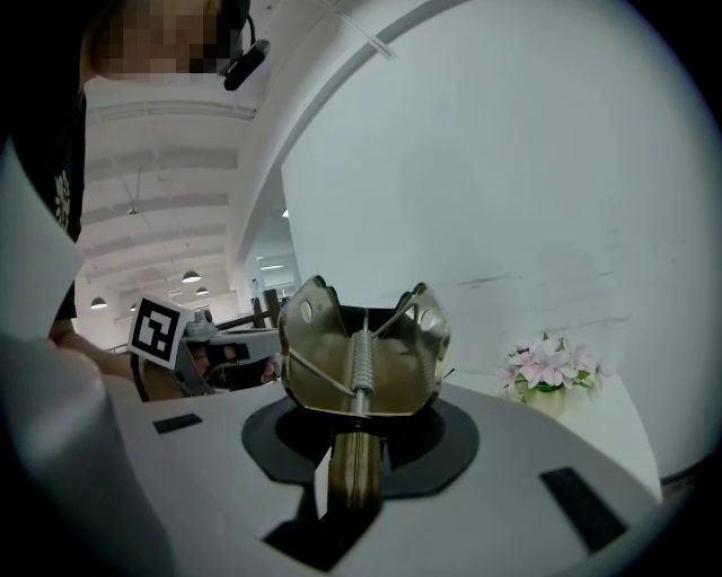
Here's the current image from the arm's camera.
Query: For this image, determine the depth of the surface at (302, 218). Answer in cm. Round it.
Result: about 96 cm
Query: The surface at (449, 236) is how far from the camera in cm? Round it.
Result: about 44 cm
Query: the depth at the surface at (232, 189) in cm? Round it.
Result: about 253 cm
